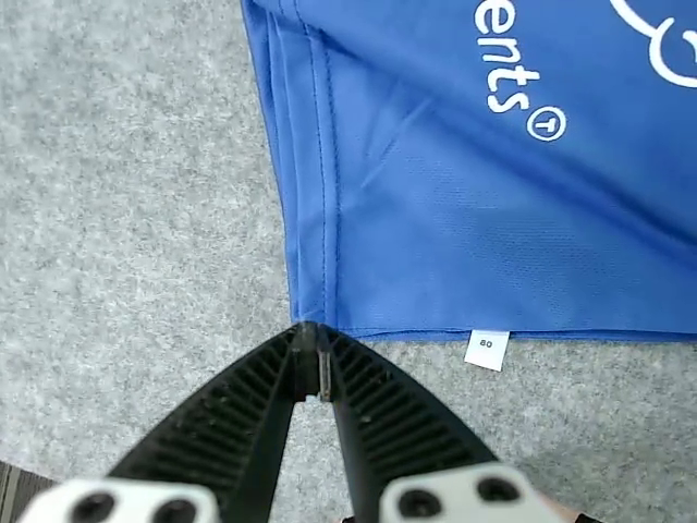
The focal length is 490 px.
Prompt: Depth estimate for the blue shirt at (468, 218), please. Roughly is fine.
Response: 19 cm

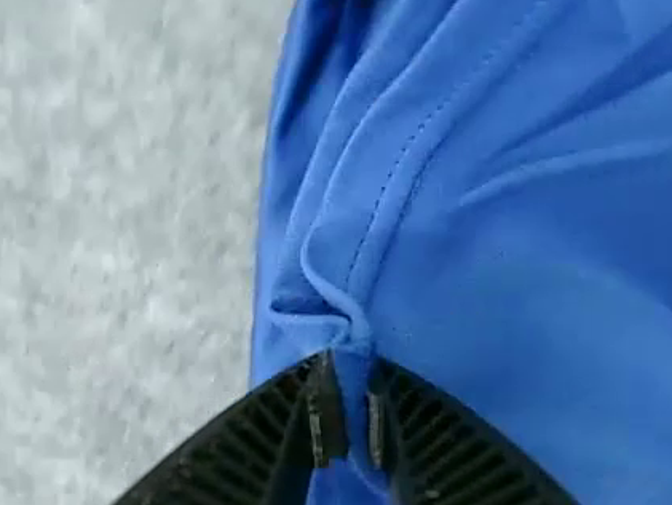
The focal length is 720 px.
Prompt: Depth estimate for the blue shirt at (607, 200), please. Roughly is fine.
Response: 15 cm

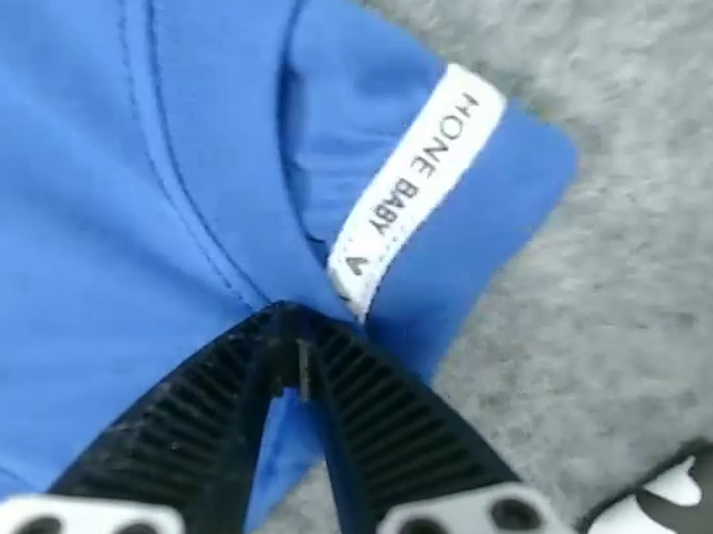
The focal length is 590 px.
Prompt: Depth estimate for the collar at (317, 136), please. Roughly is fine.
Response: 13 cm

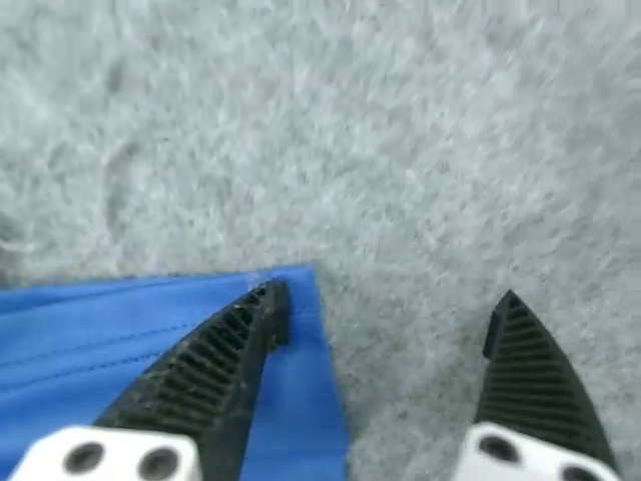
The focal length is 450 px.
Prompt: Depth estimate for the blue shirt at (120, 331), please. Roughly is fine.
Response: 14 cm

